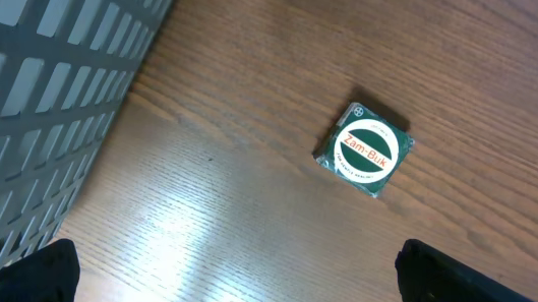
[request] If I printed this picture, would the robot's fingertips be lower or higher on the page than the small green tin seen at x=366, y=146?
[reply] lower
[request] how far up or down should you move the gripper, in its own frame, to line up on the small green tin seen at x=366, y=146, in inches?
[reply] down 2.2 inches
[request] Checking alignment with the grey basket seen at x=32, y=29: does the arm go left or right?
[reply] left
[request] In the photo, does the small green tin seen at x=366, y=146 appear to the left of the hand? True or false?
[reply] false
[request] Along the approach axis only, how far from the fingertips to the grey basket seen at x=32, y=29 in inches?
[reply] 2.3 inches
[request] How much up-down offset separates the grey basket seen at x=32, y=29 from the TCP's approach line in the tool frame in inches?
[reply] up 2.2 inches
